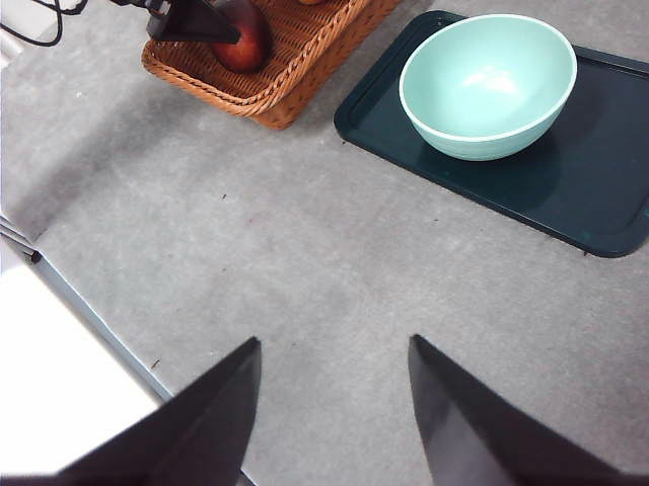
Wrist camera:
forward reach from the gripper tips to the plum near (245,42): 15.0 in
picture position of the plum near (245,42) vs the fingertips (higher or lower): higher
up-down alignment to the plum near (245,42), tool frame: 3.6 in up
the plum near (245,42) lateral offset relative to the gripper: 3.3 in left
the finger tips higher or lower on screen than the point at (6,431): higher
